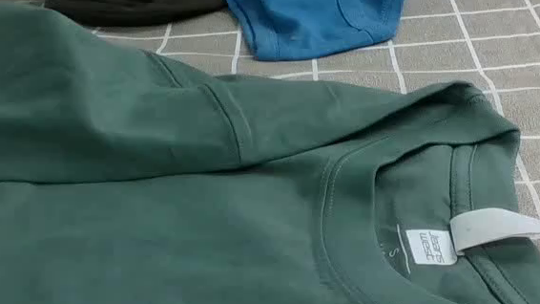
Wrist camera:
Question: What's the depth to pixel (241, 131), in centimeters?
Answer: 43.5

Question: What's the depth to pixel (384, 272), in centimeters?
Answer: 35.7

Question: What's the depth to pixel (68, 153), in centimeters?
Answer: 44.5

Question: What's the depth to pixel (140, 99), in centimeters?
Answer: 46.1

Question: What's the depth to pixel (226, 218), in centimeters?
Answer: 40.4

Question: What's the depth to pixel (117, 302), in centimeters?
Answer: 36.6

